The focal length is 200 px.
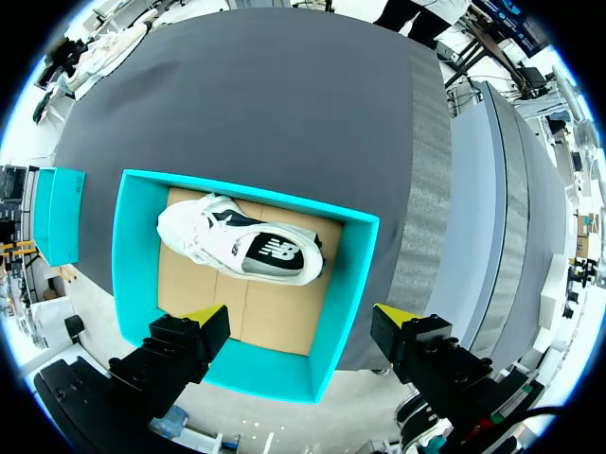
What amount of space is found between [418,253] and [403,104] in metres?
0.34

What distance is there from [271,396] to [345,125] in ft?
1.63

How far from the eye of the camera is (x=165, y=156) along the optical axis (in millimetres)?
340

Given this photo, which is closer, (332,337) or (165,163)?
(332,337)

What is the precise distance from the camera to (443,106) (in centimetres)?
35.4

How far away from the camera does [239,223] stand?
10.32 inches

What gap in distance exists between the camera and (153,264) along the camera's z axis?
1.082 feet

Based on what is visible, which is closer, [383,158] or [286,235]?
[286,235]

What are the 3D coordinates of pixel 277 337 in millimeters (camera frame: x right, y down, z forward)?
(-47, 210, 358)

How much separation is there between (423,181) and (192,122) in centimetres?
51.2

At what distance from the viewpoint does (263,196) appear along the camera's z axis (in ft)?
0.70

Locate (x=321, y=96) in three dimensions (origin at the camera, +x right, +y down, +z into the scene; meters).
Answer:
(0.041, -0.279, 0.345)

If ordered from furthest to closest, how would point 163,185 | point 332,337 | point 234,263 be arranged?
point 163,185
point 332,337
point 234,263

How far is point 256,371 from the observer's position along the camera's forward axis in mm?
281

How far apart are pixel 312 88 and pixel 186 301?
52.0 centimetres

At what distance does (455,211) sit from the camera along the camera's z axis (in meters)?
0.62

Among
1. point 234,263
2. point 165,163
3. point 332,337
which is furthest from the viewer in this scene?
point 165,163

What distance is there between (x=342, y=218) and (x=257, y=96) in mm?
312

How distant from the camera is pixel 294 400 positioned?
22.7 cm

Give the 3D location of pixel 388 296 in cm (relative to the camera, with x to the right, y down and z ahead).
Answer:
(17.9, 13.3, 36.9)

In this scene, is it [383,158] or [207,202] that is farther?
[383,158]

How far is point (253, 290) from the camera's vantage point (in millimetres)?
353

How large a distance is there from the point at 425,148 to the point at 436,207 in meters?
0.13
